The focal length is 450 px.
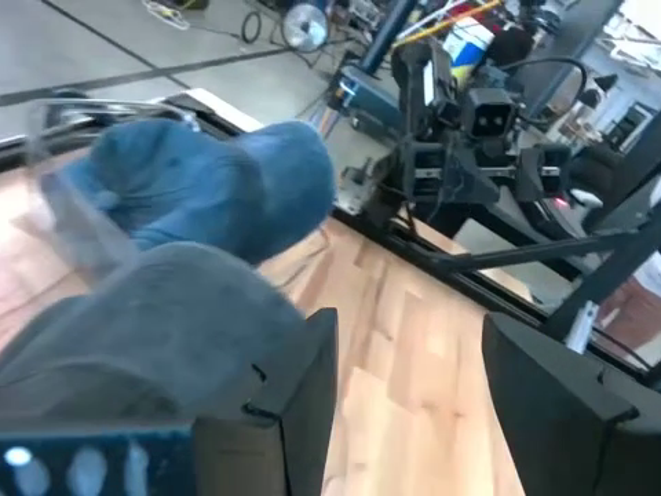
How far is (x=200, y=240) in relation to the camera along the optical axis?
413 mm

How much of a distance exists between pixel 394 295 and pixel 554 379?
62.3 centimetres

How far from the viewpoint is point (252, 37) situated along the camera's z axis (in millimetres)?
4655

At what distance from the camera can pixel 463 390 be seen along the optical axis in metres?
0.572

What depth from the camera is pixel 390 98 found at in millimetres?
902

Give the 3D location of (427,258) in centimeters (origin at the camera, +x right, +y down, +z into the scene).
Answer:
(17.6, 1.9, 79.0)

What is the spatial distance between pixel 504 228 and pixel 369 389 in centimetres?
74.5

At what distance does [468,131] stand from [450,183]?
0.074 meters

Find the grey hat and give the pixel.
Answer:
(138, 338)

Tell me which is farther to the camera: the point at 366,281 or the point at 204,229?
the point at 366,281

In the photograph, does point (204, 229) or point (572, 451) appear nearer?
point (572, 451)

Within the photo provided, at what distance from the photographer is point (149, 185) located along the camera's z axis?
43.2 cm

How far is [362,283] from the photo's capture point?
67.8 centimetres

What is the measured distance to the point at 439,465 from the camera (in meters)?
0.455

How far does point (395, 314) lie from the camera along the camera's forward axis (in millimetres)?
646

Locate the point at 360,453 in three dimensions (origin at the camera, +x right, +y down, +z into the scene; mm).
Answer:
(29, 199, 426)

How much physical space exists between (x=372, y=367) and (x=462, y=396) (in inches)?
5.19
